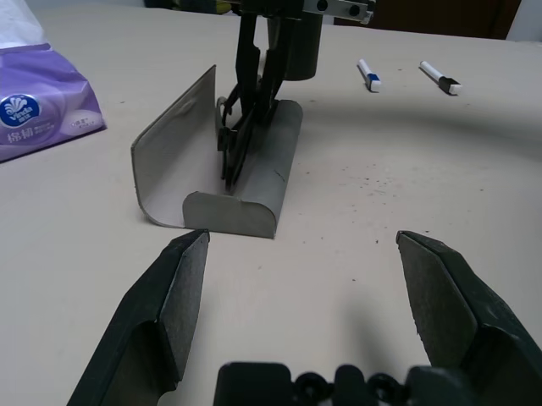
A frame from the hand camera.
What depth would a depth sensor at the camera report for the open grey case at pixel (182,161)? Roughly is fine.
24 centimetres.
what is distance of the point at (46,113) to the camera
Roughly is fine.
27 centimetres.
What's the depth to the point at (252,255)? Roughly is fine.
19 centimetres.
If I drew a straight line from the point at (156,34) to the open grey case at pixel (182,161), how long would it be? Roughly is fine.
52 centimetres.
